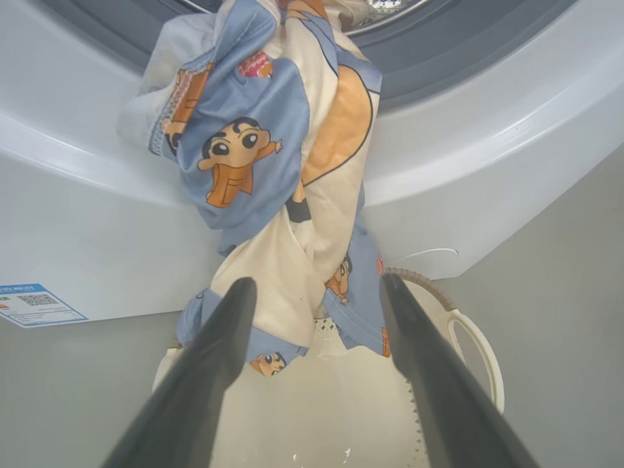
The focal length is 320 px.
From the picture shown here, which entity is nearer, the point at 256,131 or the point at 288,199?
the point at 256,131

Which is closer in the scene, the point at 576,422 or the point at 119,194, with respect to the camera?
the point at 119,194

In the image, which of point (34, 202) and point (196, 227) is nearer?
point (34, 202)

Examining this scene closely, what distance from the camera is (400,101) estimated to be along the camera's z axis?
21.9 centimetres

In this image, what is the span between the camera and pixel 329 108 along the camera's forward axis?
18.7 centimetres

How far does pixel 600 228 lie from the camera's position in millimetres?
663

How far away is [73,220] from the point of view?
0.23 m

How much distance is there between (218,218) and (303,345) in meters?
0.13

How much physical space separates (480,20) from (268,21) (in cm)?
13.4

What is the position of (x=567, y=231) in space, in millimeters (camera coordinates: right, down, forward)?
(536, -6, 637)

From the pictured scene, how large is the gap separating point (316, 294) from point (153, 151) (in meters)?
0.15

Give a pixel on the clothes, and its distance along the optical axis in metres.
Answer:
(249, 156), 0.172 metres

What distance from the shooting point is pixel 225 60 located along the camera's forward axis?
162mm

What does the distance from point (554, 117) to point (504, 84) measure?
0.05m

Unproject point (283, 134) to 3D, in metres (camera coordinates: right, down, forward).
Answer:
(-0.015, -0.054, 0.176)

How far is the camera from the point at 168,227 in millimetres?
254

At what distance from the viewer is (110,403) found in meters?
0.36

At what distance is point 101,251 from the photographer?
0.862ft
